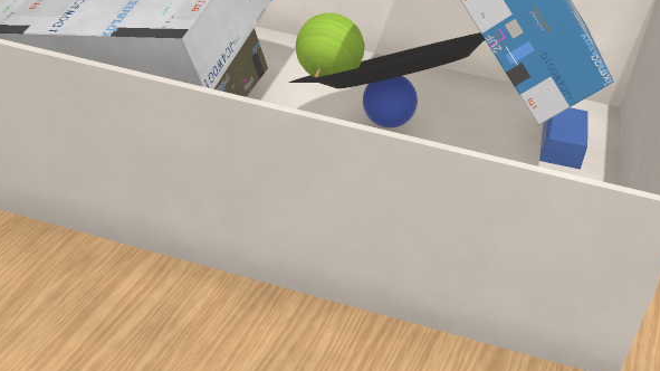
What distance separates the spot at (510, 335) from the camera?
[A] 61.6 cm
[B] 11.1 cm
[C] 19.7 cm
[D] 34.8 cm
A
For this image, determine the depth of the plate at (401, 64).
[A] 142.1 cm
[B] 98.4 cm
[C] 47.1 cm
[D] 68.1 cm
D
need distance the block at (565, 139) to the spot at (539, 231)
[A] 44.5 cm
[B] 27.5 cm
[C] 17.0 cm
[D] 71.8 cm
B
